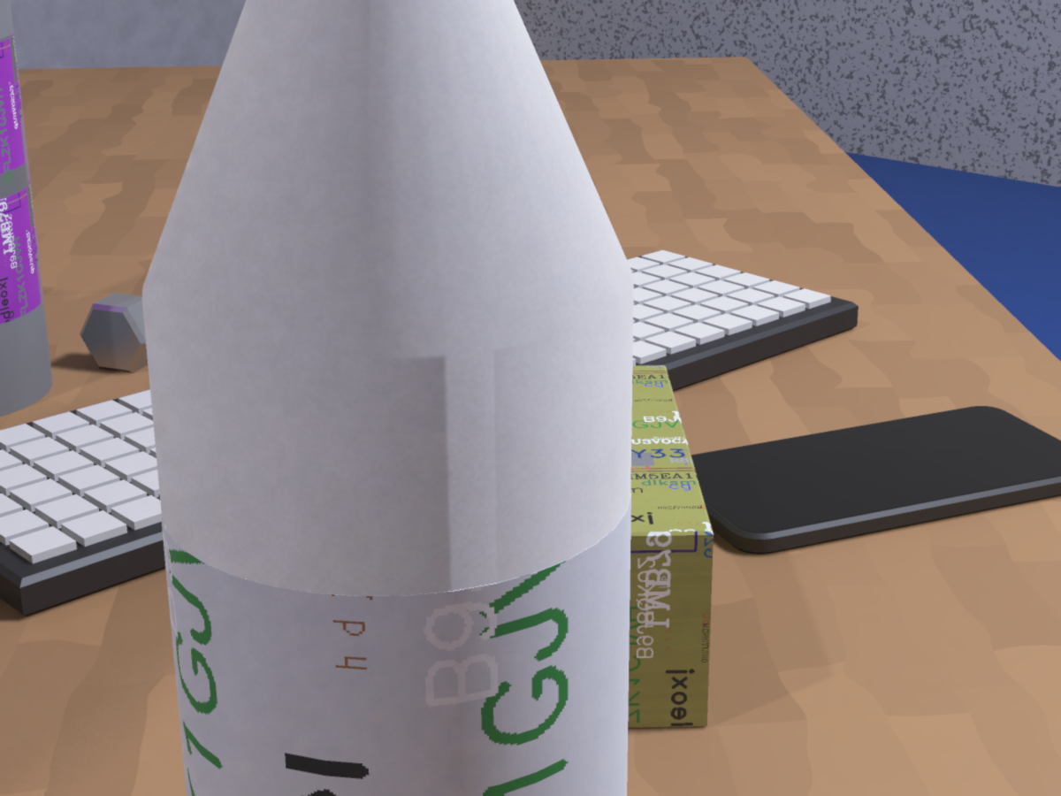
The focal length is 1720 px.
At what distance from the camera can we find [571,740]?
0.268 metres

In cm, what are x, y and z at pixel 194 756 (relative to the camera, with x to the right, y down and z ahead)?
(-5.4, 5.8, 27.7)

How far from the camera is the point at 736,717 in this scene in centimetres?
49.9

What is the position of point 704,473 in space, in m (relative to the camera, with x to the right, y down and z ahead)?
(0.065, 0.028, 0.646)

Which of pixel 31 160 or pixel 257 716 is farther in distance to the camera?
pixel 31 160

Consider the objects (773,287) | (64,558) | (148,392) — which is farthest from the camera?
(773,287)

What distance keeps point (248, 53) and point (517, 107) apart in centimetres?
3.9

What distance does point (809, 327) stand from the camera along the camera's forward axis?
2.637 feet

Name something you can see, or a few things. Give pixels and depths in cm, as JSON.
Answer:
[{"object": "phone", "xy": [875, 478], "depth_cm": 64.1}]

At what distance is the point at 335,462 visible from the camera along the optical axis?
0.239m

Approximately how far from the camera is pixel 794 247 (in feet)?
3.175

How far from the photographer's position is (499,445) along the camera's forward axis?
0.796 feet

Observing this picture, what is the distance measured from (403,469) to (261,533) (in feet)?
0.080

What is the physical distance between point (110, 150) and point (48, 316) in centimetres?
38.3

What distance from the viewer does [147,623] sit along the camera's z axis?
55.5 centimetres

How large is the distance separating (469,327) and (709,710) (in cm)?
29.2

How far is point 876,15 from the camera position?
4086 mm

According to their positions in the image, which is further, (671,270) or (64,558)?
(671,270)
